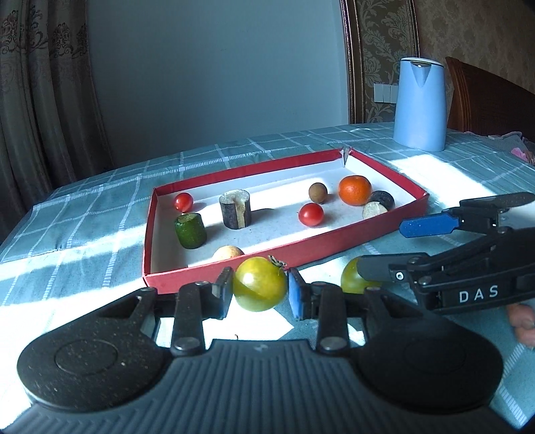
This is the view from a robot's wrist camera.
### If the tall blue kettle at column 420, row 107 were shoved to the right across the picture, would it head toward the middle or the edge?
the edge

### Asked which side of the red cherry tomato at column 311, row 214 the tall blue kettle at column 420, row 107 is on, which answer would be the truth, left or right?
right

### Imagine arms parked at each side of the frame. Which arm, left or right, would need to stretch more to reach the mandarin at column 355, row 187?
left

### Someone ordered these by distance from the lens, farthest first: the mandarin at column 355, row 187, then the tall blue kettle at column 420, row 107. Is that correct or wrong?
wrong

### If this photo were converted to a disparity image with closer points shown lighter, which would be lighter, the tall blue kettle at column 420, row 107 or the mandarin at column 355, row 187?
the mandarin

